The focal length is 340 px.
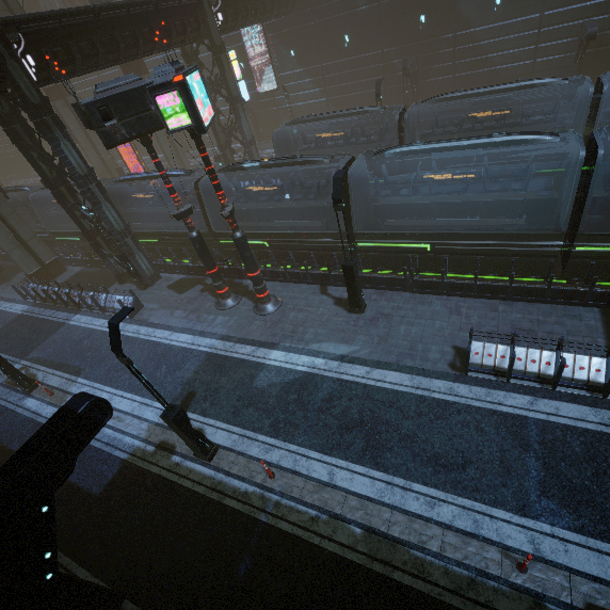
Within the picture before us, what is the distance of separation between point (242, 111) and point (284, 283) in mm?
16548

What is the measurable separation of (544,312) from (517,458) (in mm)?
5894

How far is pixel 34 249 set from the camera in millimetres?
23947

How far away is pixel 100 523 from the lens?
10270 millimetres

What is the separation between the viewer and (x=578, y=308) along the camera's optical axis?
11841mm

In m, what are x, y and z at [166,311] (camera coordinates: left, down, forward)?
(7.29, 0.41, 18.32)

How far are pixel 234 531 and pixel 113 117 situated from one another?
13371 mm

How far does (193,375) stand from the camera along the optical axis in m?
14.1

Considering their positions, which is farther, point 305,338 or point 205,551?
point 305,338

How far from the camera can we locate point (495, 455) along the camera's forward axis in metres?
8.87

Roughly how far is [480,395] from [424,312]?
4134 millimetres

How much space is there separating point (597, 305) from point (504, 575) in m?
9.50

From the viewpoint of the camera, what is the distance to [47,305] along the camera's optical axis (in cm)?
2234

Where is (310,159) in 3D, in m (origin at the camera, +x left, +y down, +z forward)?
(-0.29, -6.42, 15.42)

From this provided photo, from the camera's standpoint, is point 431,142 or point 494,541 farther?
point 431,142

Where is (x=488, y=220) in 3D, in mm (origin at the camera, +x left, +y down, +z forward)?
(-7054, -3219, 12980)

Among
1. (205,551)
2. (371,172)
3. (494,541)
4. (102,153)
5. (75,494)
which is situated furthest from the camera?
(102,153)

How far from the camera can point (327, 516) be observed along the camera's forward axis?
28.9 feet

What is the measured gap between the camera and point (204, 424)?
39.7 ft

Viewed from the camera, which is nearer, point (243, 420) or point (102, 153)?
point (243, 420)

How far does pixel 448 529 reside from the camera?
792cm

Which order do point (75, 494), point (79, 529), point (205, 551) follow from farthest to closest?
point (75, 494), point (79, 529), point (205, 551)

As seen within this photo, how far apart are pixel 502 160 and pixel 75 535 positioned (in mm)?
23125
